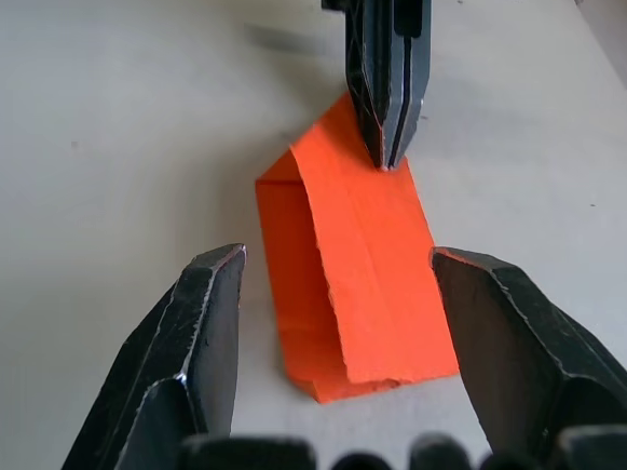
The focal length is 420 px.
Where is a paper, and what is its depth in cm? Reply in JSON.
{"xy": [362, 324], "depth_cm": 13.1}
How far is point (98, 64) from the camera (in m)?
0.164
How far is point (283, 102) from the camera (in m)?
0.187
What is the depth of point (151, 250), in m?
0.138
